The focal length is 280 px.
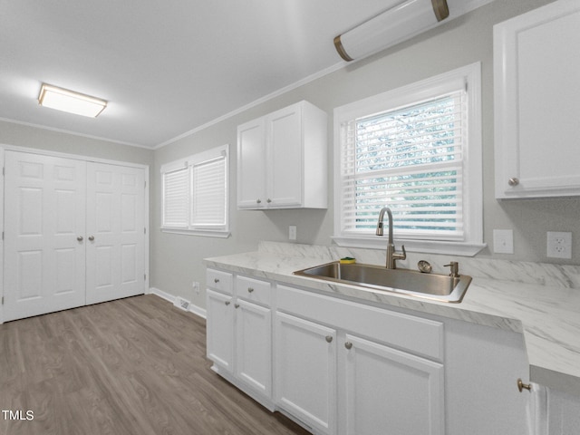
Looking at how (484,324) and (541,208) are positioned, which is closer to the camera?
(484,324)

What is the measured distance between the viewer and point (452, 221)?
1.68 metres

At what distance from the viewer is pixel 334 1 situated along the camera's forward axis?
5.26ft

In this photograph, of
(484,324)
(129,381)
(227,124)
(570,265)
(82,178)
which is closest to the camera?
(484,324)

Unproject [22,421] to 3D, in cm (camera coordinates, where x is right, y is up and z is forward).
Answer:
(-169, -129, 174)

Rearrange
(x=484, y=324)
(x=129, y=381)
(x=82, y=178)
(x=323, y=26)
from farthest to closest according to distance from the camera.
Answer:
(x=82, y=178) → (x=129, y=381) → (x=323, y=26) → (x=484, y=324)

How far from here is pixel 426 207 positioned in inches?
69.2

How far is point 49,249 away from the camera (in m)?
3.68

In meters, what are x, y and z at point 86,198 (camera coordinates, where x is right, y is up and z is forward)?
(-2.96, 0.28, 4.00)

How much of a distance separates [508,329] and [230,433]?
5.21 feet

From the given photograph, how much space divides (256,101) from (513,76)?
225 centimetres

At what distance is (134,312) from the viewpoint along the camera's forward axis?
146 inches

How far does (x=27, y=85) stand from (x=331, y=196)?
2.96 m

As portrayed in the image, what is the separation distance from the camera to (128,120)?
136 inches

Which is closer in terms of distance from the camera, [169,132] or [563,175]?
[563,175]

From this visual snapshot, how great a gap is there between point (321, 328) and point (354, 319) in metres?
0.23

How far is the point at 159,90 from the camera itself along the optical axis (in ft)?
8.79

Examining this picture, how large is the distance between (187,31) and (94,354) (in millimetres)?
2855

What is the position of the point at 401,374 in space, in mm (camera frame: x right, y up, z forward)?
(492, -697, 1222)

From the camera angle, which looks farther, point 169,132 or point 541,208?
point 169,132

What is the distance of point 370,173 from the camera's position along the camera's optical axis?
201cm

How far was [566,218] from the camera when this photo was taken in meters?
1.33

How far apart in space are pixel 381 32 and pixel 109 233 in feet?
14.4
